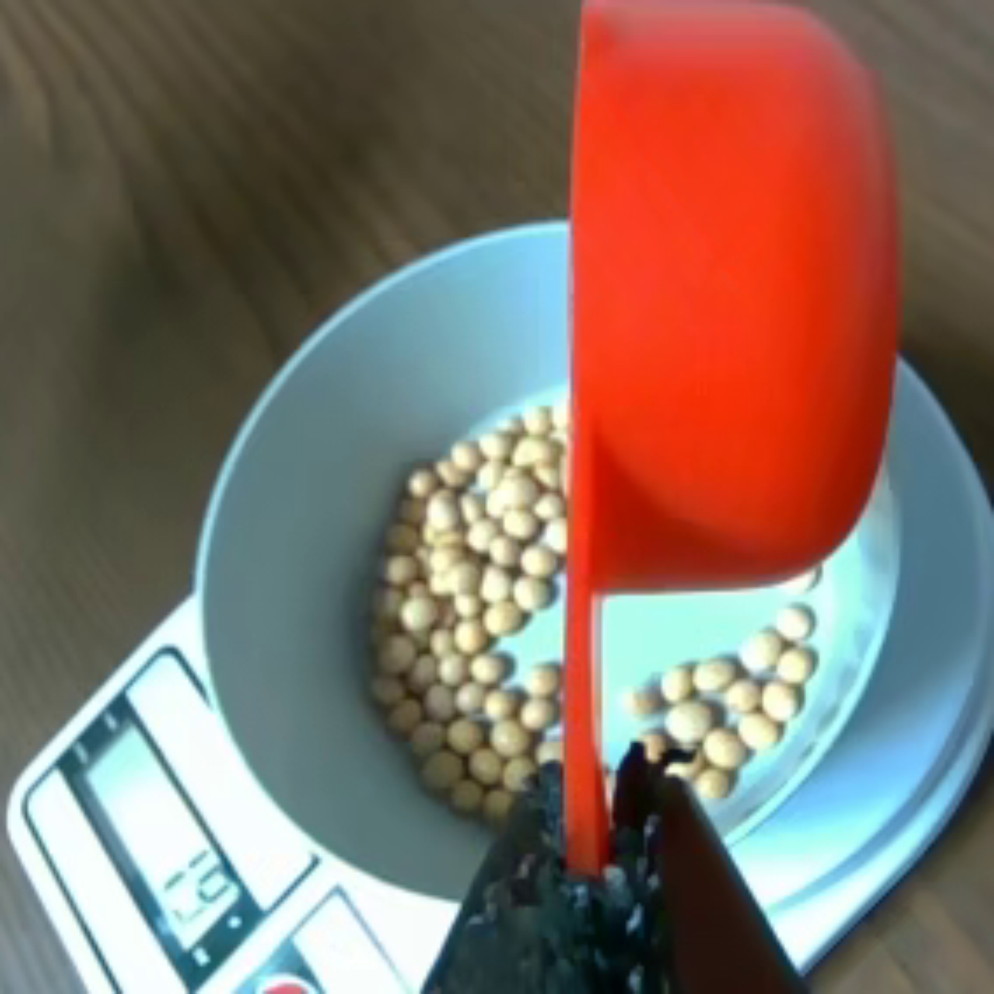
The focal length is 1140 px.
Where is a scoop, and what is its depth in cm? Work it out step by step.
Pixel: (733, 155)
Opposite edges: (571, 433), (883, 438)
Apparent size = √((883 − 571)² + (438 − 433)²) = 312 px
Real size ≈ 3.0 cm
Distance = focal length × real size / apparent size = 1140 × 3.0 / 312 = 11.0 cm
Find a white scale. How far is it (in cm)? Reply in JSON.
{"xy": [250, 950], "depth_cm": 23.9}
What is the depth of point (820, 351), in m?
0.104
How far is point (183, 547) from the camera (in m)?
0.308
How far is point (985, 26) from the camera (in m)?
0.308
